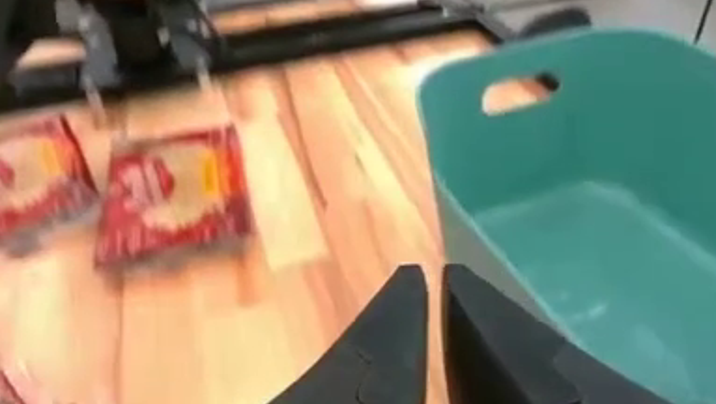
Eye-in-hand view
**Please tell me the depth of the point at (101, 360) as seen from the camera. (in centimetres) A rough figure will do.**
About 35 cm

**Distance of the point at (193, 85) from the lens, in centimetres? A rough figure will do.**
About 61 cm

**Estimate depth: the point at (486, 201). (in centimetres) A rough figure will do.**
About 41 cm

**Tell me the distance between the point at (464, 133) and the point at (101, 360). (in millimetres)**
About 251 mm

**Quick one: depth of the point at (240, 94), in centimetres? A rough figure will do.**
About 59 cm

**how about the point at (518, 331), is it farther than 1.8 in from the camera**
Yes

